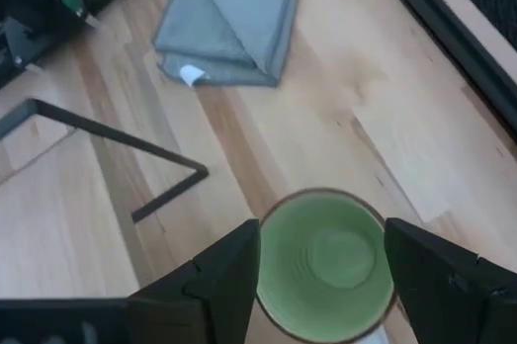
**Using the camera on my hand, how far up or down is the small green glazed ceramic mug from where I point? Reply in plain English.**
11.2 centimeters down in the tool frame.

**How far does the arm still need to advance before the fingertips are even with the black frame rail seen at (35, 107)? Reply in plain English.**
7.0 centimeters from the fingertips.

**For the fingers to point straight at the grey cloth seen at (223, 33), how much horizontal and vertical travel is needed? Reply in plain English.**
Approximately 8.4 centimeters to the left and 7.8 centimeters up.

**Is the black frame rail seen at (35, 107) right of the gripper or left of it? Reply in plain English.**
Easy: left.

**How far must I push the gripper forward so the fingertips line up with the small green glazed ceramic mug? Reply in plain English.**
13.3 centimeters from the fingertips.

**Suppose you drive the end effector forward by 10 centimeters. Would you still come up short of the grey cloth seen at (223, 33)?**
yes

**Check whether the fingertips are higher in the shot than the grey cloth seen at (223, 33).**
No.

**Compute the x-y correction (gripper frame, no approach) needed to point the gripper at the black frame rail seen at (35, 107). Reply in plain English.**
To center the black frame rail seen at (35, 107) on the tool axis, the gripper moves 14.4 centimeters to the left and 3.1 centimeters up.

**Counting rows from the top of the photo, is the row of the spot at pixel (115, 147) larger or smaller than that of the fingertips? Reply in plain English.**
The row number is smaller for the spot at pixel (115, 147).

